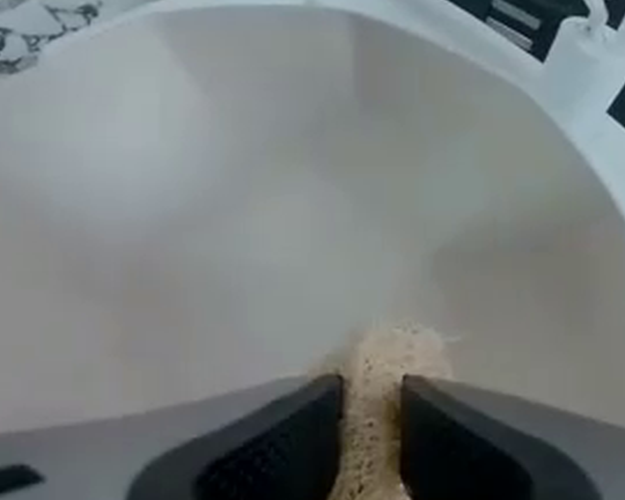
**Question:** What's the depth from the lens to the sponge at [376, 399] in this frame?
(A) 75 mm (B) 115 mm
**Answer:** (B)

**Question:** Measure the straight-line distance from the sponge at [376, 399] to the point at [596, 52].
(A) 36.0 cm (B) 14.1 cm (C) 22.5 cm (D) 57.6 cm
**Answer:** (C)

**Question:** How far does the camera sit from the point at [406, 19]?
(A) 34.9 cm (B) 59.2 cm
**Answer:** (A)

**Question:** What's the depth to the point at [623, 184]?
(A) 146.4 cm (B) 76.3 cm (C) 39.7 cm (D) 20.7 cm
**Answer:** (D)

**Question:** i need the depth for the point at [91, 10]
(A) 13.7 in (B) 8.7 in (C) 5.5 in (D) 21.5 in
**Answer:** (D)

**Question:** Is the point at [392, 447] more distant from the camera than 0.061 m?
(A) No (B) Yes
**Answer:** (B)

